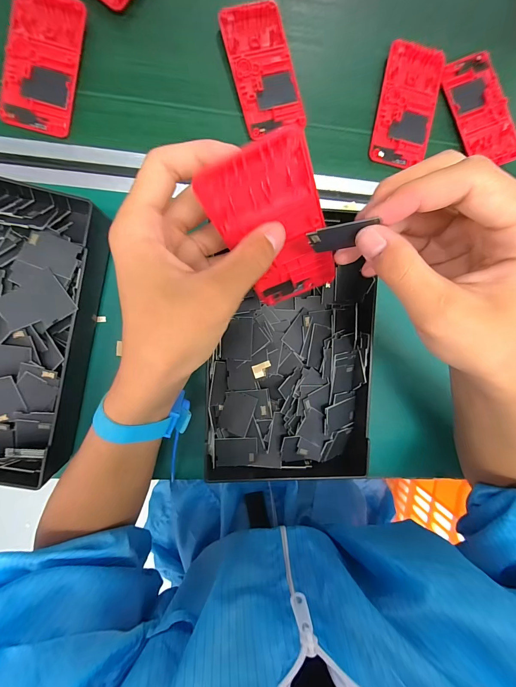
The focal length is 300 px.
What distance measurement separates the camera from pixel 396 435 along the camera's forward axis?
0.382 metres

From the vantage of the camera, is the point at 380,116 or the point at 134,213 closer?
the point at 134,213

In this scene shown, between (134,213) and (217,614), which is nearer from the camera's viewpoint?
(134,213)

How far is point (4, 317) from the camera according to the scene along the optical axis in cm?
25.2

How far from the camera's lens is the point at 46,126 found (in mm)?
288

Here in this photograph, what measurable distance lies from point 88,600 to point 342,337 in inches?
11.44

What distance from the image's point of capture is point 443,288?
0.155 metres

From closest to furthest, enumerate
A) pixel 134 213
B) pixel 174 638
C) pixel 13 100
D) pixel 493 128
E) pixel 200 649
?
pixel 134 213 → pixel 200 649 → pixel 174 638 → pixel 13 100 → pixel 493 128

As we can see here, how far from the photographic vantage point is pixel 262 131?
0.309 m

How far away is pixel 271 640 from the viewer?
18.9 cm

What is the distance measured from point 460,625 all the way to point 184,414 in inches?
8.60

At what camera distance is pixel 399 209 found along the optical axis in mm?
152

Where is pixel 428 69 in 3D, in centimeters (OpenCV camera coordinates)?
(18.3, -29.5, 32.4)

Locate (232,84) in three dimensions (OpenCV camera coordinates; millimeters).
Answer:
(-26, -265, 308)

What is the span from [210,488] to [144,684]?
8.26 inches

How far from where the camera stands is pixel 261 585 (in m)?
0.237

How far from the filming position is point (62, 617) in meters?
0.205

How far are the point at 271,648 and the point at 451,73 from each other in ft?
1.789

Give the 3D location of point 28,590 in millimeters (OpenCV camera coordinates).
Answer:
(-152, 164, 200)

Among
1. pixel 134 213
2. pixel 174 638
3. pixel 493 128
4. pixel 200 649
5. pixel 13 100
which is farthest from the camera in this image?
pixel 493 128

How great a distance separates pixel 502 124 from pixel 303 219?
0.336m

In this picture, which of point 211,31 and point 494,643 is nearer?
point 494,643

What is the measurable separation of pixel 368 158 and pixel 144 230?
0.283 metres
